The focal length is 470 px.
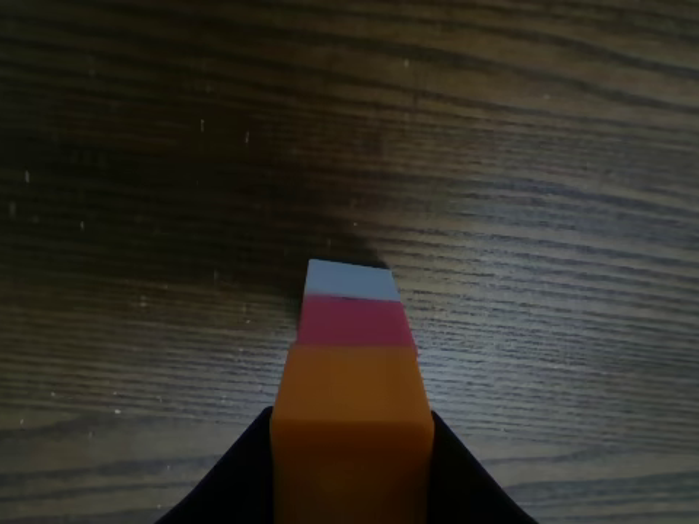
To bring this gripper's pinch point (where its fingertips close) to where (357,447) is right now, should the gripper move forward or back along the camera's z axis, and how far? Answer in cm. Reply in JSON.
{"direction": "back", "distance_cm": 2.3}

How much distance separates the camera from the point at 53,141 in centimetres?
13.3

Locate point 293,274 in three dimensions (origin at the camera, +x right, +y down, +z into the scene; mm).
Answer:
(-17, 4, 147)

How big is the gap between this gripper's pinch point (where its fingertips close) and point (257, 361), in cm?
6.5

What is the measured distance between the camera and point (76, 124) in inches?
5.20

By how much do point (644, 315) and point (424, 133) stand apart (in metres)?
0.096

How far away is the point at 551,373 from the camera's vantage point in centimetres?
16.1

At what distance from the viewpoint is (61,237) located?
0.141 m

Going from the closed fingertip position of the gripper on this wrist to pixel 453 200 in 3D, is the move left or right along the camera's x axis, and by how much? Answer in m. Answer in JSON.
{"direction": "right", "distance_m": 0.032}

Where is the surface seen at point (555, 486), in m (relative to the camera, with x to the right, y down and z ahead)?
(0.076, 0.083, 0.174)

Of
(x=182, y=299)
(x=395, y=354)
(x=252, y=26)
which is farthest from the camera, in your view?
(x=182, y=299)

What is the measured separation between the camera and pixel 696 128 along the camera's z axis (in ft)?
0.460

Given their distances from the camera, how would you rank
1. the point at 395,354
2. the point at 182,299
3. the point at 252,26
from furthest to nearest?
the point at 182,299 > the point at 252,26 > the point at 395,354

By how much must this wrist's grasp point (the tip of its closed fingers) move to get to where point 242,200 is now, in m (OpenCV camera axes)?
(-0.031, -0.054, 0.044)

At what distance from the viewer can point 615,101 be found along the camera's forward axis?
13.7 cm

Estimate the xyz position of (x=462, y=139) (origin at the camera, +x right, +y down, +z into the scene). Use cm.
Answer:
(3.3, -3.6, 13.8)

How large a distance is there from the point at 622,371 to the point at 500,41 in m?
0.116

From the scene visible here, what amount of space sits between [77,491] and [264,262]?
0.361 feet

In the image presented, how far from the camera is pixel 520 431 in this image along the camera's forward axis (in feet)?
0.547

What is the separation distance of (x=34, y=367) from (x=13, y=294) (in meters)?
0.025

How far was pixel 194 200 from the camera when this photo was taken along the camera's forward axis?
139 millimetres

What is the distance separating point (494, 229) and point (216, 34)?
0.098m

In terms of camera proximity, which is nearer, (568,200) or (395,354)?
(395,354)

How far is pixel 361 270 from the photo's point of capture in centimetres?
14.4

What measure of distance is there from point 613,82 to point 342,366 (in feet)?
0.377

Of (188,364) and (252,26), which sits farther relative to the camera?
(188,364)

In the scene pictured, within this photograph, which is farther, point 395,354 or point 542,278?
point 542,278
